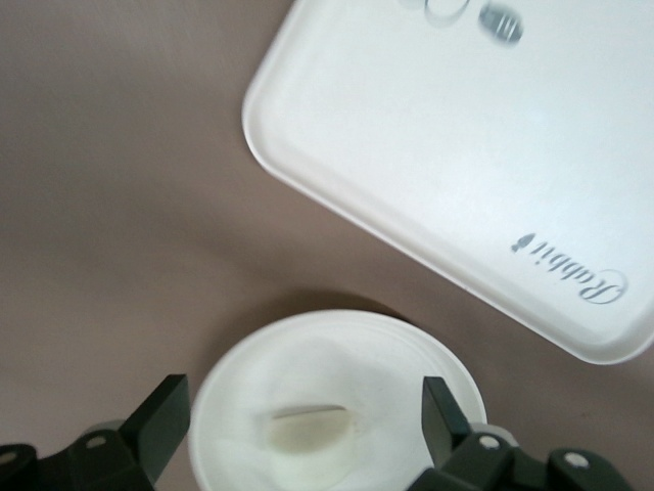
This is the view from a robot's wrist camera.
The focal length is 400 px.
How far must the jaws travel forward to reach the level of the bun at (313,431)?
Around 10.7 cm
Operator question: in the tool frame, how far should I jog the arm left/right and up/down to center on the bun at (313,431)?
0.2 cm to the left, 7.5 cm down
